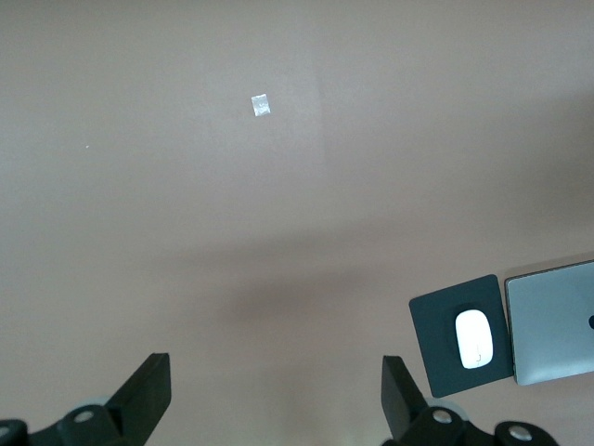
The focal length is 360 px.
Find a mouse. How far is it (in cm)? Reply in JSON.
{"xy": [472, 339], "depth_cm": 62.8}
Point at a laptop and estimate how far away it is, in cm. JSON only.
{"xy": [557, 321], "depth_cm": 63.7}
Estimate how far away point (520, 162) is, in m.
0.592
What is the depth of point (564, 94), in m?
0.575
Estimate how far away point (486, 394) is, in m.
0.668
